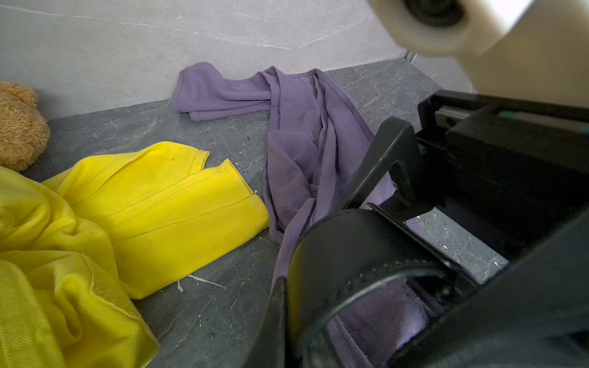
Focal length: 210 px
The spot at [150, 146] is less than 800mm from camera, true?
yes

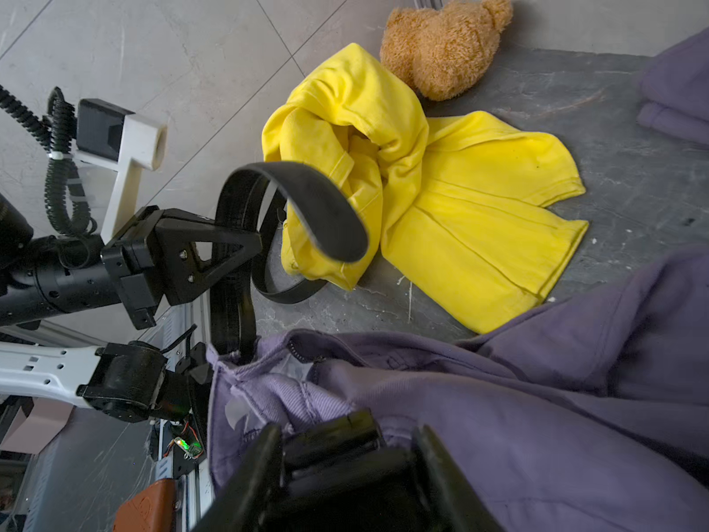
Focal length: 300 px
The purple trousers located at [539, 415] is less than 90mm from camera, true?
no

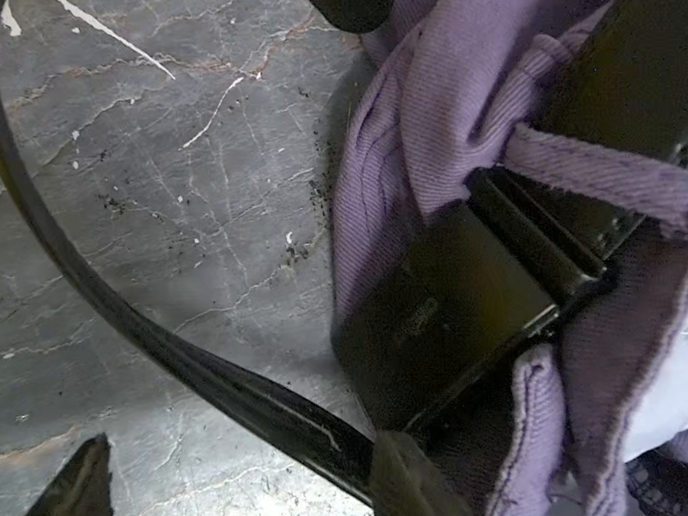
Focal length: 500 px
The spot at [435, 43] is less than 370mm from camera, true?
yes

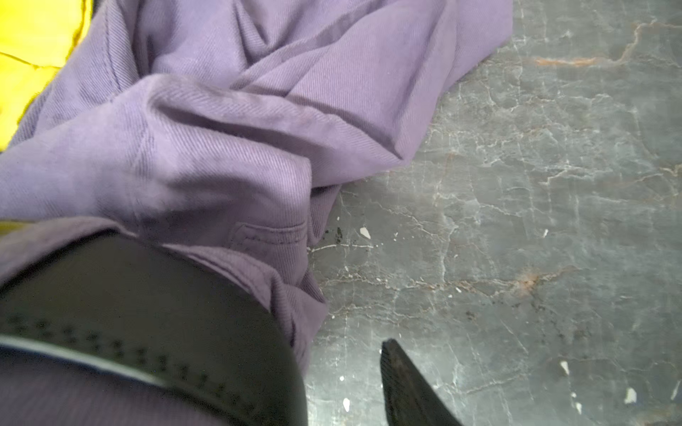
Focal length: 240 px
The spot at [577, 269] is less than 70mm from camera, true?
no

